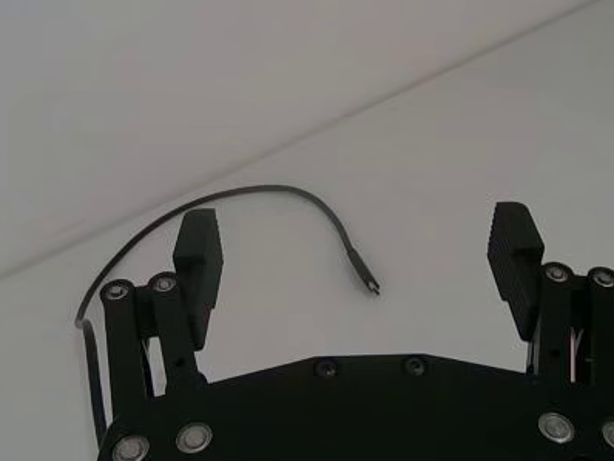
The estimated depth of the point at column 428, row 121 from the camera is 0.601 m.
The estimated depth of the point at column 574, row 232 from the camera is 0.406 m.
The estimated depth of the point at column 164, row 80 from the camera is 0.505 m.
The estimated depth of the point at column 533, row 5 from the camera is 0.714 m.
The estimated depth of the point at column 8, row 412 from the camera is 0.425 m.
